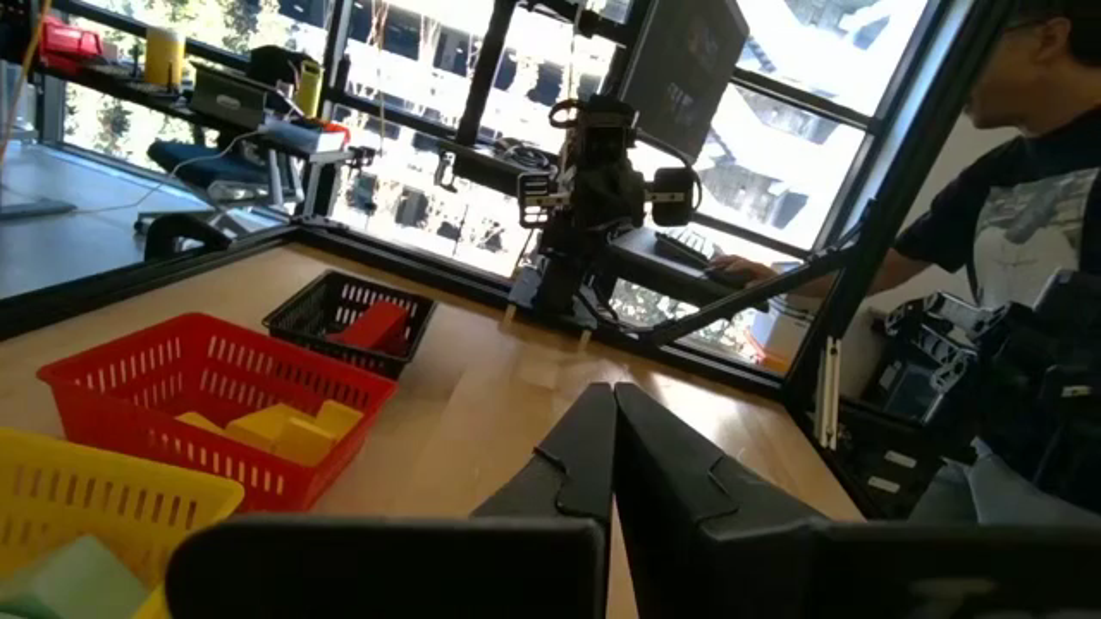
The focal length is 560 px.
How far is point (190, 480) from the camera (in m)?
0.255
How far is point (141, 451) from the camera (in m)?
0.296
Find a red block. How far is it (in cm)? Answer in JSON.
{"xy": [375, 332], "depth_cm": 49.6}
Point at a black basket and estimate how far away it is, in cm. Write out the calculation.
Pixel: (327, 306)
Opposite edges: (291, 298), (420, 341)
Apparent size = √((420 − 291)² + (341 − 298)²) = 136 px
Real size ≈ 13.3 cm
Distance from the camera = focal length × real size / apparent size = 560 × 13.3 / 136 = 54.8 cm
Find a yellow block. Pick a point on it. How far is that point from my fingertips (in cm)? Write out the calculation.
Where the fingertips would meet: pixel (607, 411), depth ≈ 11.0 cm
Yellow block: pixel (303, 444), depth ≈ 33.8 cm
Ahead = object depth − fingertip depth = 33.8 − 11.0 = 22.8 cm
Right of the fingertips ≈ -16.4 cm
Down from the fingertips ≈ 6.0 cm
Total distance = √(ahead² + right² + down²) = √(22.8² + (-16.4)² + 6.0²) = 28.7 cm
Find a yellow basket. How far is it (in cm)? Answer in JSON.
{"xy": [78, 490], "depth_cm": 24.7}
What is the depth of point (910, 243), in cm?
86.0
